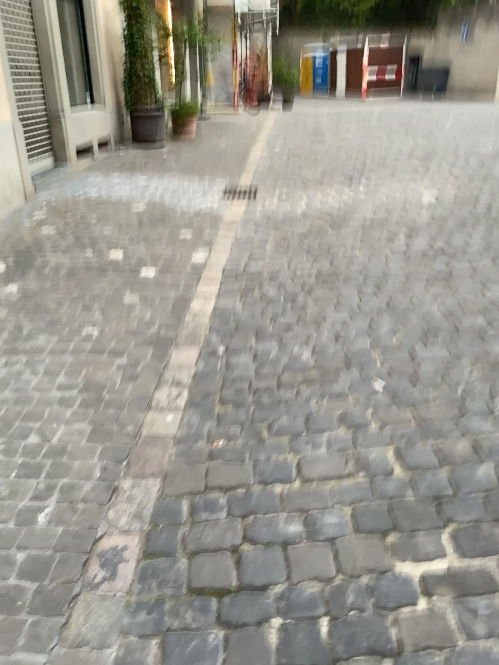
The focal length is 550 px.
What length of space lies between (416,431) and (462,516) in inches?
17.3

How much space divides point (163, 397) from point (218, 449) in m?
0.45

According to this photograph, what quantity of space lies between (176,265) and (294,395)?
1.80 m

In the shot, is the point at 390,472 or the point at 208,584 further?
the point at 390,472

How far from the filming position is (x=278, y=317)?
10.2 ft

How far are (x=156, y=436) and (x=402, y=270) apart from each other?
2.09 m

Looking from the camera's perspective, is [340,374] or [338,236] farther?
[338,236]

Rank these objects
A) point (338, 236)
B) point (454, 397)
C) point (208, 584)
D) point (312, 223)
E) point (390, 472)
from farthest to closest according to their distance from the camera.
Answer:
point (312, 223) > point (338, 236) > point (454, 397) > point (390, 472) > point (208, 584)

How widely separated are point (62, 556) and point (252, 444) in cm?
79

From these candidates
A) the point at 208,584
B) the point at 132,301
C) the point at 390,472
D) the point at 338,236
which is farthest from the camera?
the point at 338,236

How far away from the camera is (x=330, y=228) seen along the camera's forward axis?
447 cm

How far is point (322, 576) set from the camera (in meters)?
1.62

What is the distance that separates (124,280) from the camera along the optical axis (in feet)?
11.9

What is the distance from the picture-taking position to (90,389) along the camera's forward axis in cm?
253

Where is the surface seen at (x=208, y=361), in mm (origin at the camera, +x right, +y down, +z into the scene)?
(-212, 152, 2758)

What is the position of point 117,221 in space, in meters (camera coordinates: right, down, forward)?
(-1.15, -0.94, 4.77)

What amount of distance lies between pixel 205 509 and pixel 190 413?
0.57 metres

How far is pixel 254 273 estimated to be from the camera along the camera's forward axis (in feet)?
12.2

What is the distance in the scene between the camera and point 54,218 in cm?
485

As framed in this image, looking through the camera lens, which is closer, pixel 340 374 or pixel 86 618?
pixel 86 618

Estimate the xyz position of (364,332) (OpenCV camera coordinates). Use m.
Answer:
(0.59, 0.01, 2.88)

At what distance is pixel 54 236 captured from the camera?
4.43m

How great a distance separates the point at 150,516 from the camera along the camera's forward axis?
6.18 ft
